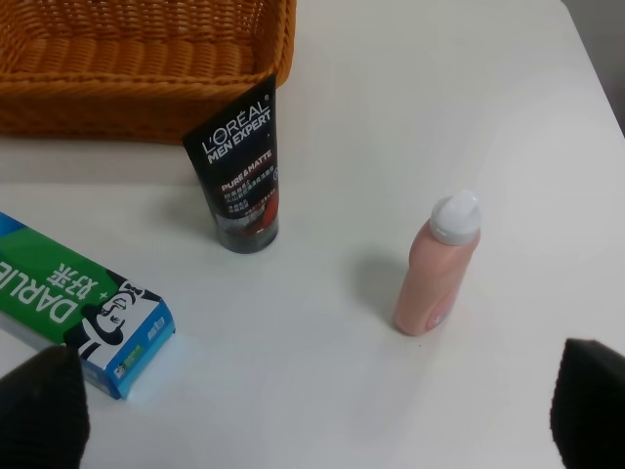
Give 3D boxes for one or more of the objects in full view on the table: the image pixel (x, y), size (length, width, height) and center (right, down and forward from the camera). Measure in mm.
pink bottle: [440, 254], [40, 29, 113], [75, 26, 369] mm
black facial cleanser tube: [233, 156], [71, 26, 124], [-43, -32, 404] mm

